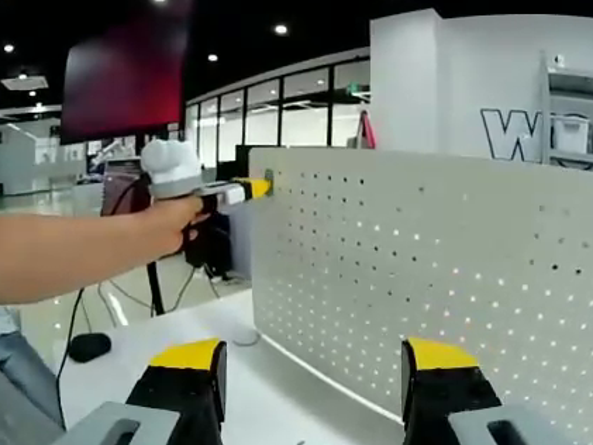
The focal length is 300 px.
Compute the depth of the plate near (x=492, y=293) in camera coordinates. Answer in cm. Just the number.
24.4

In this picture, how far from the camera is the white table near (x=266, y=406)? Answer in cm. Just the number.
39.3

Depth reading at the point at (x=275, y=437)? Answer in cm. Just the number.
33.2

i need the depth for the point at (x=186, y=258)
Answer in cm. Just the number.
288.9

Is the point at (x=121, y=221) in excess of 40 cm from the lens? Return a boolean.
False

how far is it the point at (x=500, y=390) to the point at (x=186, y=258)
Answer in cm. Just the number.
298.1

